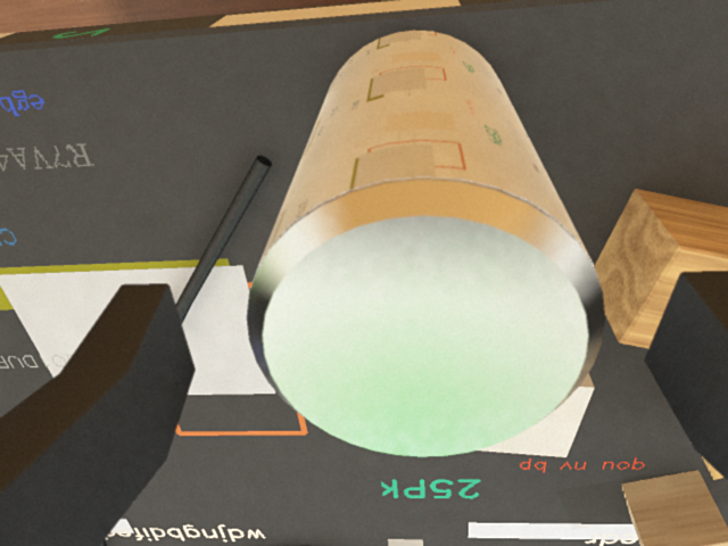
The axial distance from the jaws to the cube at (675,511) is 3 inches.
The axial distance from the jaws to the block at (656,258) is 3 inches.
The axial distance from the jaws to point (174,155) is 5 inches.
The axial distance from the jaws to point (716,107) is 4 inches.
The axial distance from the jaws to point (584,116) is 4 inches.
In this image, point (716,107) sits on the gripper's right.
